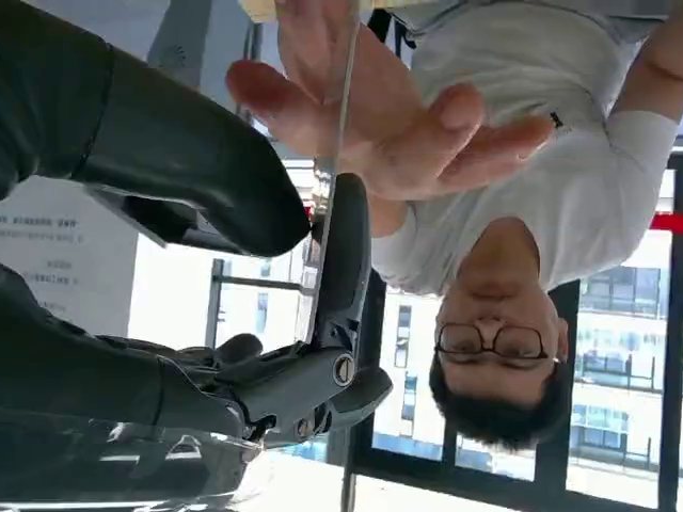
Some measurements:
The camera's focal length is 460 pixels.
**Question:** Checking: how far is point x=79, y=307 from my camera right now in metres? Leave out the unit.
**Answer:** 2.8

**Question:** Of point x=556, y=254 and point x=153, y=262, which one is farther from the camera?
**Answer:** point x=153, y=262

**Question:** How far is point x=618, y=38 located from point x=110, y=307 in metres? Leave out the unit.
**Answer:** 2.8

**Question:** distance from camera to point x=618, y=38 in metres? Leave out the unit.
**Answer:** 0.7

**Question:** Estimate the distance between the camera and point x=110, y=307. (in metres) Leave out the unit.
**Answer:** 2.7

